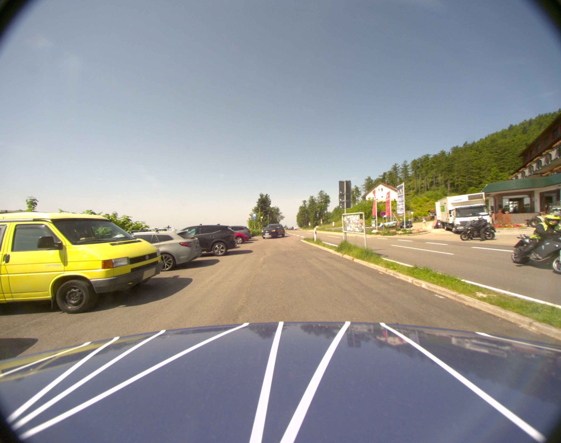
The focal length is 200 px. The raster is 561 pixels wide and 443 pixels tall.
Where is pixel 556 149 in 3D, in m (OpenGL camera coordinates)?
(33.26, 9.01, -23.87)

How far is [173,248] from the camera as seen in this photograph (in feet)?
22.8

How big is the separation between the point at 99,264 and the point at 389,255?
33.3 ft

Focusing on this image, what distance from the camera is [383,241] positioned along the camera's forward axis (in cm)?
1631

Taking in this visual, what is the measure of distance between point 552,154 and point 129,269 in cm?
4366

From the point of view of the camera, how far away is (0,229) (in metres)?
3.66

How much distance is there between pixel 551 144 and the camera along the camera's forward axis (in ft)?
85.9

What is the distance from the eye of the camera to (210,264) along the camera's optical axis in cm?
851

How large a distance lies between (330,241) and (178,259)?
12434mm

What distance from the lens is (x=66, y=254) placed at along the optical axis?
3.63m

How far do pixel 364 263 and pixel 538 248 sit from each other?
4.72 metres

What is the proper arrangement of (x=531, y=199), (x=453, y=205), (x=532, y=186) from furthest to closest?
(x=531, y=199)
(x=532, y=186)
(x=453, y=205)

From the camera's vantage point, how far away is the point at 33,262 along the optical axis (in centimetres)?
359

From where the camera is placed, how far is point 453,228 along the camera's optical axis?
19782 mm

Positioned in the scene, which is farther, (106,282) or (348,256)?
(348,256)

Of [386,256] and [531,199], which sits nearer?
[386,256]

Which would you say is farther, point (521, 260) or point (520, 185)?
point (520, 185)

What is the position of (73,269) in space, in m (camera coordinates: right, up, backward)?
(-3.80, -0.83, -3.59)

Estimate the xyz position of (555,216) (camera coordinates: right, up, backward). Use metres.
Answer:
(24.66, 0.61, -17.74)

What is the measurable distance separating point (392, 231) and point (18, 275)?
25.6m

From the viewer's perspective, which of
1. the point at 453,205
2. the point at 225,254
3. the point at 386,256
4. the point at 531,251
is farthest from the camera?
the point at 453,205

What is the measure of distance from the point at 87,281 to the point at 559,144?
1635 inches

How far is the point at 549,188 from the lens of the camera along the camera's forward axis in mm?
23324
